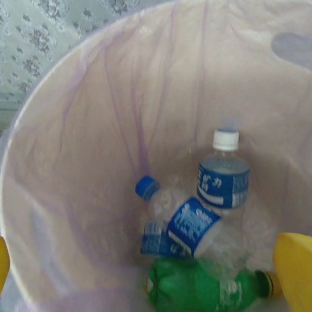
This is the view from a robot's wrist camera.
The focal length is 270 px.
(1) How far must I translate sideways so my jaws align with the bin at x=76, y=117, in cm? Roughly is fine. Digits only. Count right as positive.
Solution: -6
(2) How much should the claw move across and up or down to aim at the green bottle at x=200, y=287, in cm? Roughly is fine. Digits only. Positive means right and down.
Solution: (7, 19)
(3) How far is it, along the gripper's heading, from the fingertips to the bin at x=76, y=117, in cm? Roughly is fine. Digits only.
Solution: 16
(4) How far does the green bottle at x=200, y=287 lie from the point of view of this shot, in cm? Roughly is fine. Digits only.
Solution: 29
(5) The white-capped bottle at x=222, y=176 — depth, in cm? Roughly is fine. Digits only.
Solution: 32
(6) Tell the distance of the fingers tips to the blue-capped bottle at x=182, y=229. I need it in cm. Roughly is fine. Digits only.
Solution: 22
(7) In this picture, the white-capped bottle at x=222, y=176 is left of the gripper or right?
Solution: right
